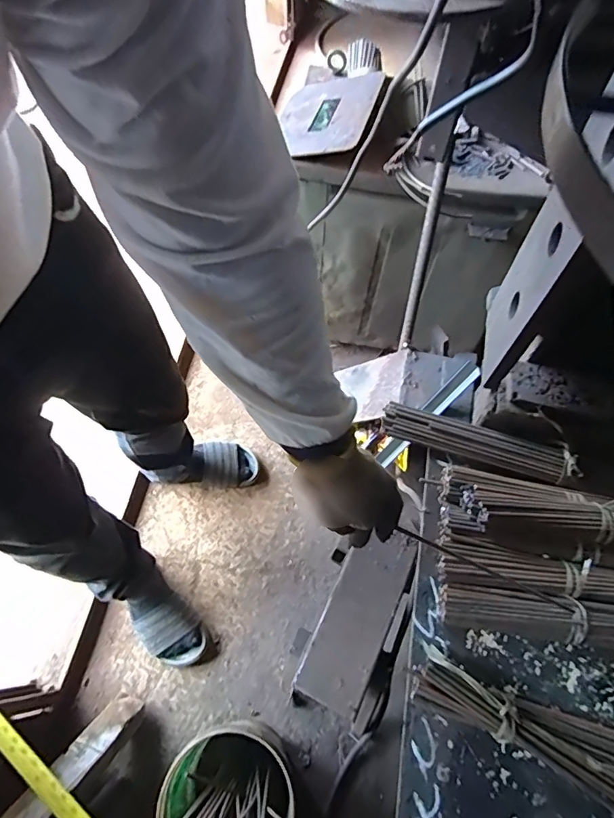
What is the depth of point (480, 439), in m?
0.658
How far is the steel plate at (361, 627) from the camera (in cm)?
69.8
